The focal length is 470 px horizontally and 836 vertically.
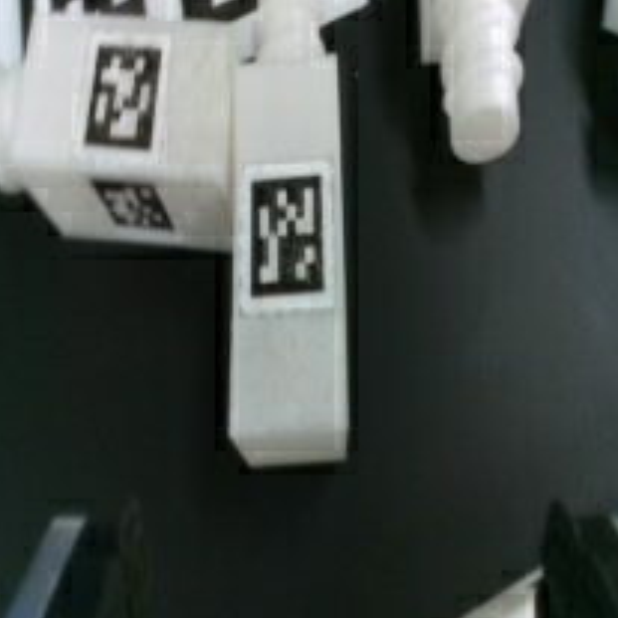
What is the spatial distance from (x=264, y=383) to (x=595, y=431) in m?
0.102

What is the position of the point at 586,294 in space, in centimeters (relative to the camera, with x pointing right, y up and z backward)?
(9.0, 0.3, -15.2)

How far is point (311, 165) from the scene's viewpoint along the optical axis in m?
0.132

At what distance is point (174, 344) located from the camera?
0.158 metres

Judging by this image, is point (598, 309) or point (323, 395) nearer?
point (323, 395)

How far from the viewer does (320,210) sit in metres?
0.130

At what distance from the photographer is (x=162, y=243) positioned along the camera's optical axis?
0.534 feet

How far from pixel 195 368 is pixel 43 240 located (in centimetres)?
6.2

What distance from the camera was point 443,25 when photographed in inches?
6.15

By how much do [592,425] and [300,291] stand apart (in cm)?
9.4

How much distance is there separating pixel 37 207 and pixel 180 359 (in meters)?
0.063

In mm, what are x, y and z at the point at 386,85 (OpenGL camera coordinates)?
(28, 46, -170)

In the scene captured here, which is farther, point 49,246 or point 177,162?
point 49,246

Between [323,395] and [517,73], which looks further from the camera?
[517,73]

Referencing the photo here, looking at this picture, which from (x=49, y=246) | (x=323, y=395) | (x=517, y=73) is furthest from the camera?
(x=49, y=246)

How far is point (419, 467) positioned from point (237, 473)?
0.057 metres

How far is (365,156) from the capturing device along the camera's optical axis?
0.545 ft

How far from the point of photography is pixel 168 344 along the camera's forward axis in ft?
0.518

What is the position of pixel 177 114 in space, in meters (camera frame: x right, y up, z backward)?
(-0.038, 0.032, -0.137)

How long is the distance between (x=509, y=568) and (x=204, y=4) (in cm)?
15.2

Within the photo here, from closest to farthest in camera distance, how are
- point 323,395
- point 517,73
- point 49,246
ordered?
point 323,395 < point 517,73 < point 49,246

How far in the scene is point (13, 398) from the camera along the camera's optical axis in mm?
158

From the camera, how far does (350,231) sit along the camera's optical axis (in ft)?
0.530
